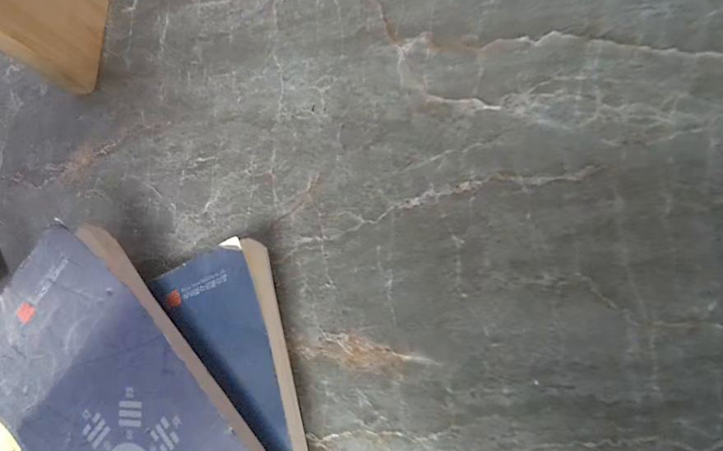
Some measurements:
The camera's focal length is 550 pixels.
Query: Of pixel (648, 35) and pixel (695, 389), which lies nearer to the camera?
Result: Pixel (695, 389)
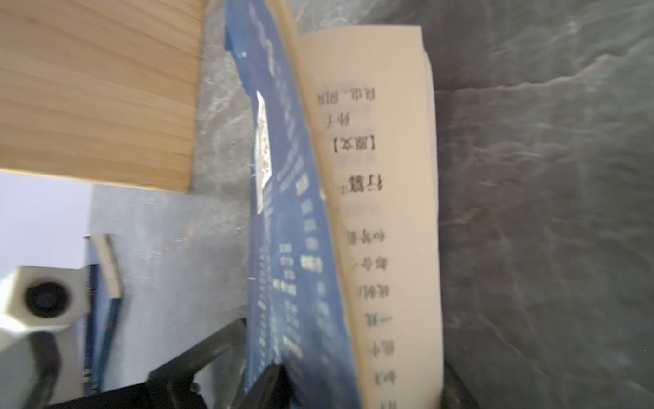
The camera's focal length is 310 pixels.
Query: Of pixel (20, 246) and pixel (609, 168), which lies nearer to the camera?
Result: Pixel (609, 168)
